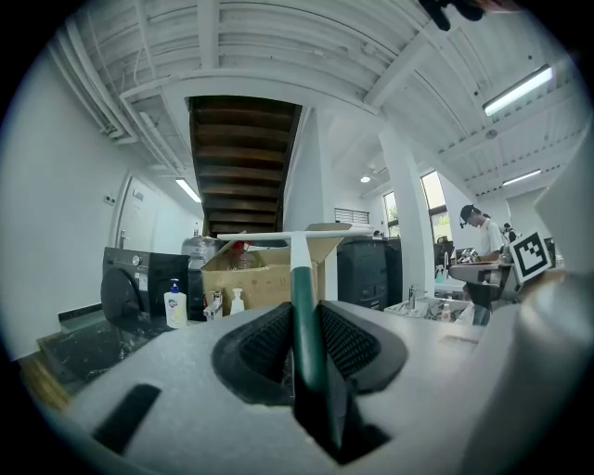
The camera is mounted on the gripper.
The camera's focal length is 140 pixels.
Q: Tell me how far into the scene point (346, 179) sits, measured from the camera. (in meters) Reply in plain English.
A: 6.429 metres.
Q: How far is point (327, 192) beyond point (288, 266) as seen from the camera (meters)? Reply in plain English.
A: It's 0.417 metres farther away.
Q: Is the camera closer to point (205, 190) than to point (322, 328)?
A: Nope
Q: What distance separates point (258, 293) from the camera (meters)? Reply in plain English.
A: Roughly 0.563 metres.
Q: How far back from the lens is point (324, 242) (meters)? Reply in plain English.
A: 0.753 metres.
